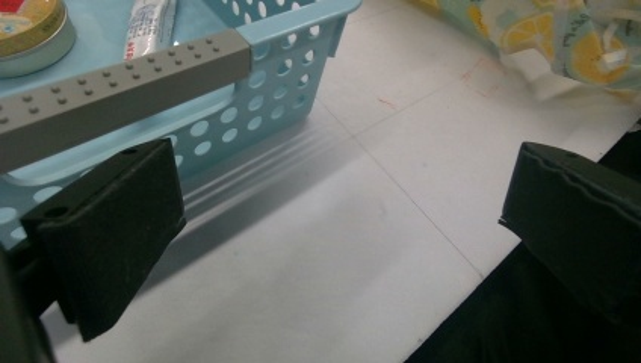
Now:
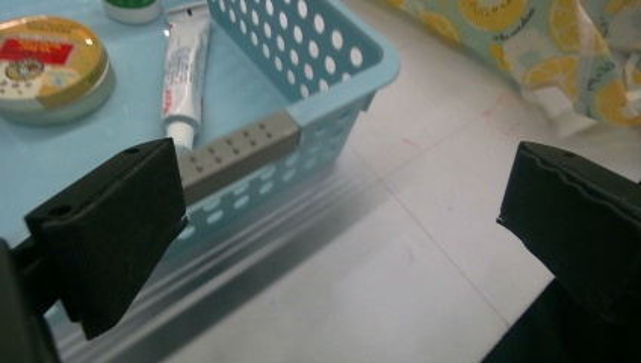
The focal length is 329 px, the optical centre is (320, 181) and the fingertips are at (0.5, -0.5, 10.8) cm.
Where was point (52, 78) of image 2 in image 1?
[2, 25]
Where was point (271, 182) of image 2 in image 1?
[234, 129]
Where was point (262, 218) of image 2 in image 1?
[228, 172]
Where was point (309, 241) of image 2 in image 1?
[277, 193]
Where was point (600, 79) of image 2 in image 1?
[576, 33]
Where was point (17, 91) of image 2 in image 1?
out of view
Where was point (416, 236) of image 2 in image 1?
[389, 190]
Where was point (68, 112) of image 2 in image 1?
[21, 63]
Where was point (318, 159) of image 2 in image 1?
[285, 110]
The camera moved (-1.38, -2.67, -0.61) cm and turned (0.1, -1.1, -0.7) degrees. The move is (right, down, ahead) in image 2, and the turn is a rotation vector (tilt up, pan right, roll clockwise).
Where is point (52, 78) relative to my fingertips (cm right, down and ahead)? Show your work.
In image 1: (2, 25)
Lens distortion: small
Corrected for the turn = (2, 25) rotated by (-0.1, 1.1, 0.7) degrees = (16, 25)
Shift in y = 25 - 78 = -53 px
Pixels from centre = 25 - 181 = -156 px
Depth = (focal length · move down - pixels from centre · move ahead) / shift = (329 · (-2.67) - (-156) · (-0.61)) / (-53) = (-878.43 - 95.16) / (-53) = -973.59 / (-53) = 18.4 cm
Right of the camera ≈ -15.1 cm
Down from the camera ≈ -5.9 cm
Offset = (right, down, depth) - fingertips = (-15.1, -5.9, 18.4) - (0.5, -0.5, 10.8) = (-15.6, -5.4, 7.6) cm
Between the fingers? no
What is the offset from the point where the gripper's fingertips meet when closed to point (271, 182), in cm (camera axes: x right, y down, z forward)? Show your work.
In image 1: (234, 129)
Lens distortion: small
Corrected for the turn = (234, 129) rotated by (-0.1, 1.1, 0.7) degrees = (241, 129)
Shift in y = 129 - 182 = -53 px
Pixels from centre = 129 - 181 = -52 px
Depth = (focal length · move down - pixels from centre · move ahead) / shift = (329 · (-2.67) - (-52) · (-0.61)) / (-53) = (-878.43 - 31.72) / (-53) = -910.15 / (-53) = 17.2 cm
Right of the camera = (x - centre x) · depth / focal length = (271 - 320) · 17.2 / 329 = -2.6 cm
Down from the camera = (y - centre y) · depth / focal length = (182 - 181) · 17.2 / 329 = 0.1 cm
Offset = (right, down, depth) - fingertips = (-2.6, 0.1, 17.2) - (0.5, -0.5, 10.8) = (-3.1, 0.6, 6.4) cm
Between the fingers? no
